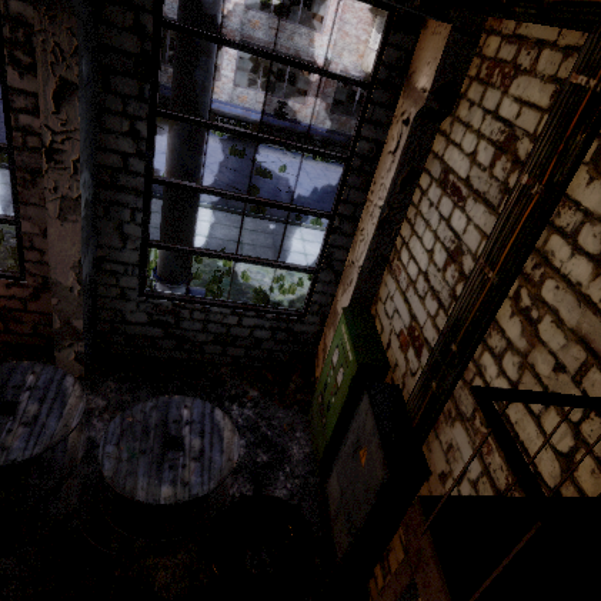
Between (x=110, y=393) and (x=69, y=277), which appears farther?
(x=110, y=393)

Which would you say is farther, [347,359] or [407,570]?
[347,359]

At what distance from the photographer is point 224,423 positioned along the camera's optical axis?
6.15 metres

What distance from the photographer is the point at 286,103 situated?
23.9 m

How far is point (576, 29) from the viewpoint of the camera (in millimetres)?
3546

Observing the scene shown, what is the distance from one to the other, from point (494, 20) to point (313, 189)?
1525 centimetres

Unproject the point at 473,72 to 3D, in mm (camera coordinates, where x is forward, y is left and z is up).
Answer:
(5269, -2079, 2731)

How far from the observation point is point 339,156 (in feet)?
22.8

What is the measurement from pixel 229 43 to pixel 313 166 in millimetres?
17165

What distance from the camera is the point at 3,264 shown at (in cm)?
1092

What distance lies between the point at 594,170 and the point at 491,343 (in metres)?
1.73

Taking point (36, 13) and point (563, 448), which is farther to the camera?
point (36, 13)

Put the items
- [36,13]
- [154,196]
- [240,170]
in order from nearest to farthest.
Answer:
[36,13] → [154,196] → [240,170]

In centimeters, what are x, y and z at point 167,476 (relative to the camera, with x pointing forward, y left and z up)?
(537, 146, -199)

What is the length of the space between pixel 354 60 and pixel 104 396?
22.1m

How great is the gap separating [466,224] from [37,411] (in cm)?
537

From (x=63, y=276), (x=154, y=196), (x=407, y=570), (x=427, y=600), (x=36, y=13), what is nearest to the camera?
(x=427, y=600)

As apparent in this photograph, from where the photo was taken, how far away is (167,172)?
26.2 ft

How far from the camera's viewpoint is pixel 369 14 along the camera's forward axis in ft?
74.3

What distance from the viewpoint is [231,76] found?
23.7 m

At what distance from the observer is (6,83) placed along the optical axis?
6179 millimetres

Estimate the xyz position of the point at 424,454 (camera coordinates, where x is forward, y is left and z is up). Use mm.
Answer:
(5012, -1418, -1741)

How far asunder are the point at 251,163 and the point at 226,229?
6882 mm
